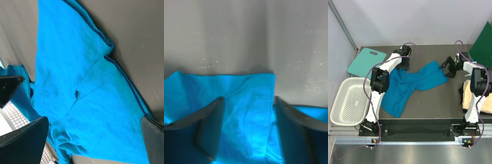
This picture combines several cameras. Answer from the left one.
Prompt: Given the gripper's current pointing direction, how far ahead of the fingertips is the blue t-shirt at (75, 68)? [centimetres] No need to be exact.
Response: 7 centimetres

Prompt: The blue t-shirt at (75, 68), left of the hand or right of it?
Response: left

